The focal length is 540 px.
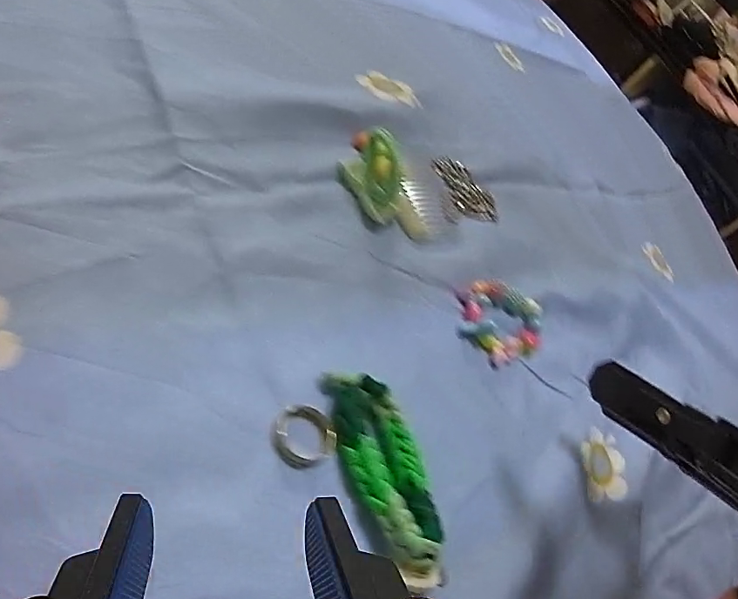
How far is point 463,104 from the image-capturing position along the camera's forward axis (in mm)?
453

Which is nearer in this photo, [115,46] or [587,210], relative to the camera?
[115,46]

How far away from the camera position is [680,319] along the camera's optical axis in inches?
18.52

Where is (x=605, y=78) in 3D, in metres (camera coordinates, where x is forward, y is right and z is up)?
(0.835, 0.439, 0.393)

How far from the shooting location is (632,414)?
20.3 centimetres

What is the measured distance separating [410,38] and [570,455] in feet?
1.300

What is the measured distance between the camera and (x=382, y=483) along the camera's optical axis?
0.647 feet

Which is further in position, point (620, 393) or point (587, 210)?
point (587, 210)

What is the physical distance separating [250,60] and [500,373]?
24.7 centimetres

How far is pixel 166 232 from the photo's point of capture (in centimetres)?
22.4

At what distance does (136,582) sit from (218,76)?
0.293 meters

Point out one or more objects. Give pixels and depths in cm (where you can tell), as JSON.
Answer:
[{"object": "green braid", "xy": [389, 474], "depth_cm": 20.2}, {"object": "metal chain", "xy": [467, 191]}, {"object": "green comb clip", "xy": [384, 186], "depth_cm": 30.4}, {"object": "key ring", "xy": [301, 439]}, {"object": "blue sheet", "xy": [210, 90], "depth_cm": 29.0}]

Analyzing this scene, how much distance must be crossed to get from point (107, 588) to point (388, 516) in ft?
0.440

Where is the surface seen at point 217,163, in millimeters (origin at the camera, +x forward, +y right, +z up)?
(263, -74, 71)

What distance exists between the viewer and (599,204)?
50.2 cm

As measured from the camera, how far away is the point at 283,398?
0.688 ft

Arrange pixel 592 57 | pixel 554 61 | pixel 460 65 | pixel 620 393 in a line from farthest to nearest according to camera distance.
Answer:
pixel 592 57
pixel 554 61
pixel 460 65
pixel 620 393

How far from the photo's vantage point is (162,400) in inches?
7.17
